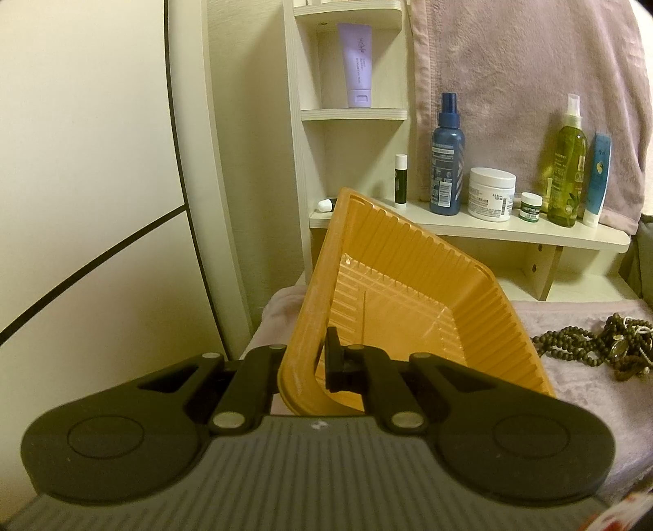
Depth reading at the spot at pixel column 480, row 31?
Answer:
0.282 m
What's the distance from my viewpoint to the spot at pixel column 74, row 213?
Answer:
0.286 m
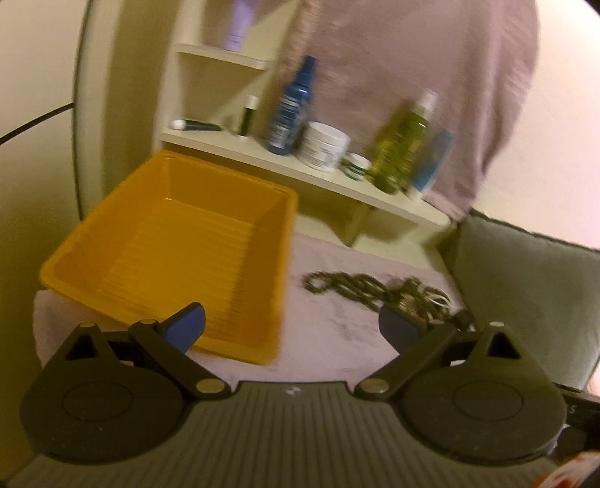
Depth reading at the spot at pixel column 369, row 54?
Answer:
0.372 m
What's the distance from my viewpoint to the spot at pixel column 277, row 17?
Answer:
0.341 m
